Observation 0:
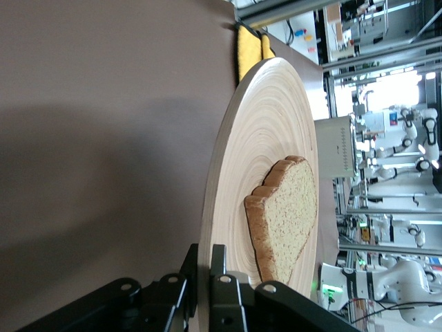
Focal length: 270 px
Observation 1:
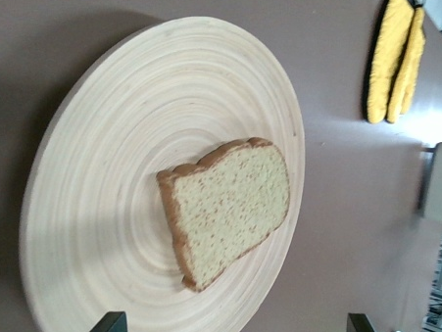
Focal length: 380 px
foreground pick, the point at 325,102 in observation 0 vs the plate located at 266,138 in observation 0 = plate located at 266,138 in observation 0
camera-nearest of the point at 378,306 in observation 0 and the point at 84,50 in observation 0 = point at 84,50 in observation 0
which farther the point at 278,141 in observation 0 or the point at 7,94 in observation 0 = point at 278,141 in observation 0
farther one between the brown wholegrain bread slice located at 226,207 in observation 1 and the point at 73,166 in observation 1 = brown wholegrain bread slice located at 226,207 in observation 1
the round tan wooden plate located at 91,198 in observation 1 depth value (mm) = 264
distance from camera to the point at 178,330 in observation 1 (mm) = 345
